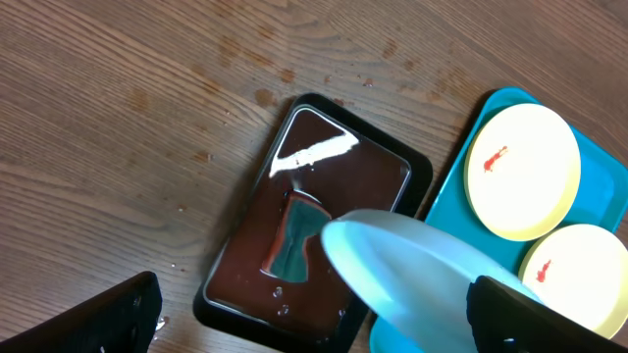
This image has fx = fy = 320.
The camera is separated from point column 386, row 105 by 0.396 meters.
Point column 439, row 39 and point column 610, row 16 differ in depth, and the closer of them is point column 439, row 39.
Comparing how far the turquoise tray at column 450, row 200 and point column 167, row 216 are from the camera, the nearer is point column 167, row 216.
